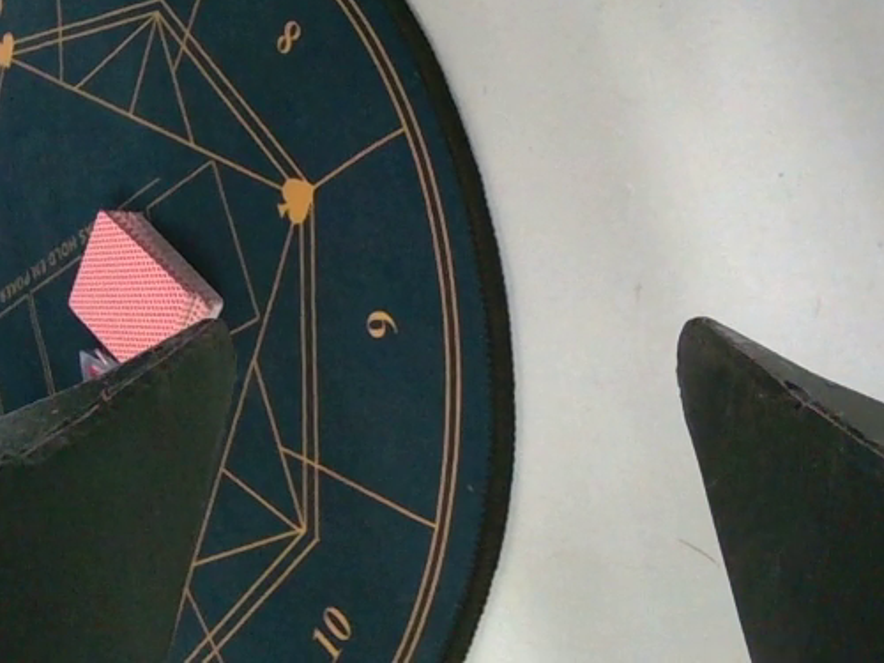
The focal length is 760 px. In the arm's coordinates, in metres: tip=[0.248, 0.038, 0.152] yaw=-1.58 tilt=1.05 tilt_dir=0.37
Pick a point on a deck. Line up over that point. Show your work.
Deck: pixel (142, 281)
Where the gripper would land: (678, 305)
Error right in the image ≈ -0.274 m
Error up in the image ≈ 0.009 m
Image right, in the arm's axes = (cos(yaw), sin(yaw)) = (cos(-1.58), sin(-1.58)) = (-0.009, -1.000)
Image up, in the arm's axes = (-sin(yaw), cos(yaw)) = (1.000, -0.009)
Move = error right × image right + error up × image up = -0.274 × (-0.009, -1.000) + 0.009 × (1.000, -0.009) = (0.011, 0.274) m
New position = tip + move = (0.248, 0.038) + (0.011, 0.274) = (0.259, 0.312) m
Length of the move = √(0.011² + 0.274²) = 0.274 m
Lined up before moving (within 0.02 m)? 0.274 ≥ 0.02, so no
